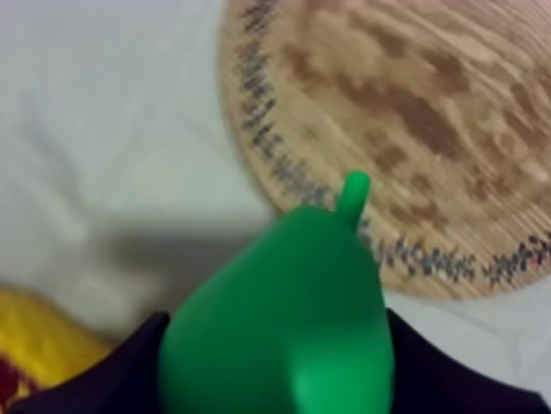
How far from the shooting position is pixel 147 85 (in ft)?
1.00

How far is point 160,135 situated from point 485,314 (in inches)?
11.01

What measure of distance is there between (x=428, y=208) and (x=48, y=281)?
12.27 inches

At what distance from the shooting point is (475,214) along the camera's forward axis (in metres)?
0.28

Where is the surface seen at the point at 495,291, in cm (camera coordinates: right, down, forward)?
(16.3, 6.2, 28.0)

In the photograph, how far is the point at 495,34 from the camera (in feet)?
0.86

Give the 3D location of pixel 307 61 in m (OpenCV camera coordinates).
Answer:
(0.022, -0.101, 0.283)

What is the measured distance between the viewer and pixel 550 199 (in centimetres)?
26.4

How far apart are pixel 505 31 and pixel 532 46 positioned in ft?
0.08

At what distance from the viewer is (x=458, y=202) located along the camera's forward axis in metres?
0.28

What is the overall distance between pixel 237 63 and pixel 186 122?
0.06m

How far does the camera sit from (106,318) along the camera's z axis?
32.3 cm

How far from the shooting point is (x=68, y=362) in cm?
23.5

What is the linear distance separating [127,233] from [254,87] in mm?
147

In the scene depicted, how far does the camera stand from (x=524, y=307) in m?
0.28

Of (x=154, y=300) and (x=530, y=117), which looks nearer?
(x=530, y=117)

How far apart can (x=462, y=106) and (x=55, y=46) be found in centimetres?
33.0

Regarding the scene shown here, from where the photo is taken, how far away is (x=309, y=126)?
28.6 cm

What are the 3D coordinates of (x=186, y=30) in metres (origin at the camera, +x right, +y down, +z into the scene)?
(-0.067, -0.134, 0.299)
